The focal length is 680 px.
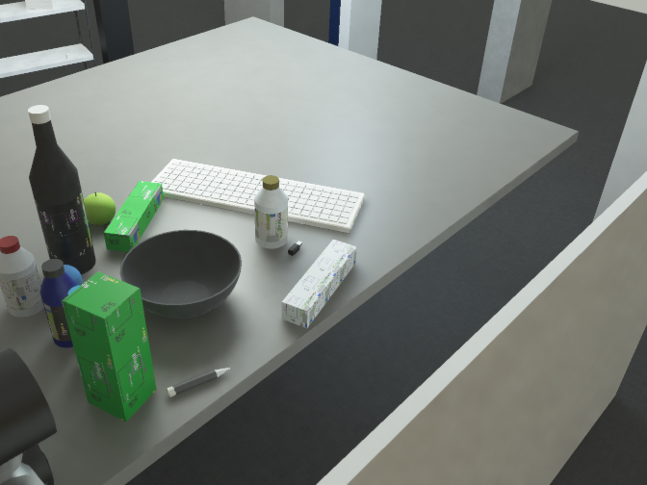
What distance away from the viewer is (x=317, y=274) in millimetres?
1150

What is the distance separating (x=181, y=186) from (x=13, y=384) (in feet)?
2.642

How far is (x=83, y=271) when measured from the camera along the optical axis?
46.60 inches

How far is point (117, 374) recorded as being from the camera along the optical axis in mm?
882

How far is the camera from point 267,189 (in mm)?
1206

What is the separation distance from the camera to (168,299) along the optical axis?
44.69 inches

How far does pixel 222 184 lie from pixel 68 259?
0.370 metres

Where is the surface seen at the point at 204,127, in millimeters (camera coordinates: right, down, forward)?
(-288, -278, 1639)

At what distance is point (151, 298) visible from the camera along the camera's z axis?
112.9 centimetres

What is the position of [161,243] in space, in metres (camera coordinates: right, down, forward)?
(-0.282, 0.002, 1.174)

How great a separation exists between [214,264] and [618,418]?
4.341 feet

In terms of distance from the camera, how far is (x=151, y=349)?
3.437 ft

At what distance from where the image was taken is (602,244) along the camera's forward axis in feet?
3.268

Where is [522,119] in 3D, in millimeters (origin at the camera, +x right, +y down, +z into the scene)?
(499, -309, 1730)

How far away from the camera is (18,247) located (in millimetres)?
1043

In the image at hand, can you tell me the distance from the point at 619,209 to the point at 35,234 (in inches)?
39.87
